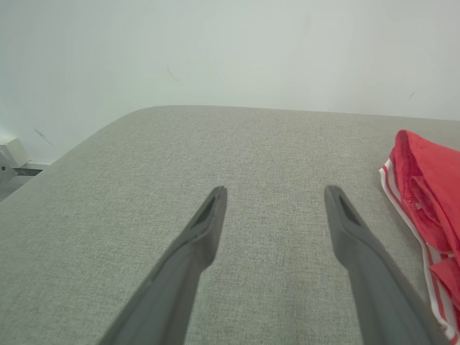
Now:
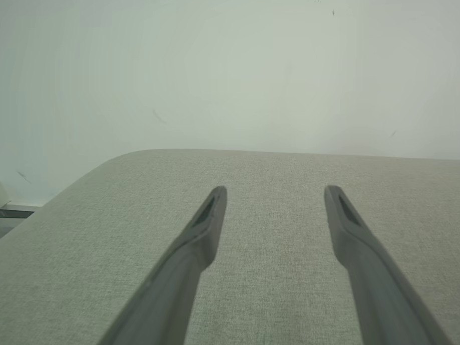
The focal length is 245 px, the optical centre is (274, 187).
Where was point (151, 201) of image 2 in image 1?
[170, 147]
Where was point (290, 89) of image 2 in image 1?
[307, 44]
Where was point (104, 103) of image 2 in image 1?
[118, 60]
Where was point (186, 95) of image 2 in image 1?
[200, 51]
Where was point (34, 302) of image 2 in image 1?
[67, 228]
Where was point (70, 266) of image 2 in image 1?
[98, 200]
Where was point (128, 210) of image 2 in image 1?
[149, 154]
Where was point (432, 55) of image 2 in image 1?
[459, 9]
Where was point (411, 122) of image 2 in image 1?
[431, 83]
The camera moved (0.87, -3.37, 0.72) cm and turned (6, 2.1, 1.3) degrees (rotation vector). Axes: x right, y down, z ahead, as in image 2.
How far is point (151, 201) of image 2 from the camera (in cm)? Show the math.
Same point in image 1: (170, 147)
Lens distortion: small
With the camera's turn undone = (170, 147) rotated by (-6, -2.1, -1.3) degrees = (160, 175)
Disparity in y = 175 - 201 = -26 px
Pixels from centre = 175 - 187 = -12 px
Depth = (focal length * move down - pixels from centre * move ahead) / disparity = (245 * (-3.37) - (-12) * 0.72) / (-26) = (-825.65 - (-8.64)) / (-26) = -817.01 / (-26) = 31.4 cm
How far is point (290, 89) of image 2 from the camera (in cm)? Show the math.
Same point in image 1: (307, 44)
Lens distortion: small
With the camera's turn undone = (307, 44) rotated by (-6, -2.1, -1.3) degrees = (294, 76)
Disparity in y = 76 - 89 = -13 px
Pixels from centre = 76 - 187 = -111 px
Depth = (focal length * move down - pixels from centre * move ahead) / disparity = (245 * (-3.37) - (-111) * 0.72) / (-13) = (-825.65 - (-79.92)) / (-13) = -745.73 / (-13) = 57.4 cm
